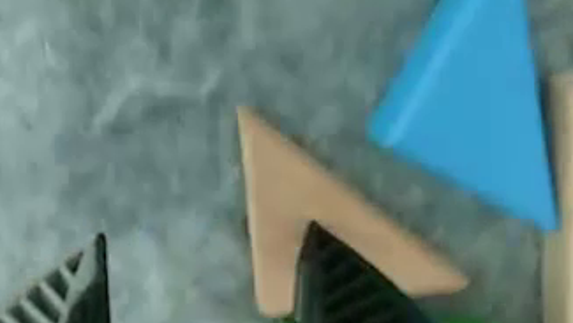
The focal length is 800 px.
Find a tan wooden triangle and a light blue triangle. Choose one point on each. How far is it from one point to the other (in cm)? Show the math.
Tan wooden triangle: at (291, 193), depth ≈ 12.3 cm
Light blue triangle: at (461, 110), depth ≈ 11.6 cm
Offset across the image ≈ 2.6 cm
Depth offset = 12.3 - 11.6 = 0.7 cm
Total distance = √(offset across the image² + depth offset²) = √(2.6² + 0.7²) = 2.7 cm
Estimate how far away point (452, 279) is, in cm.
12.9
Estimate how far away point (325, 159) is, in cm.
12.4
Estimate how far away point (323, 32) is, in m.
0.118
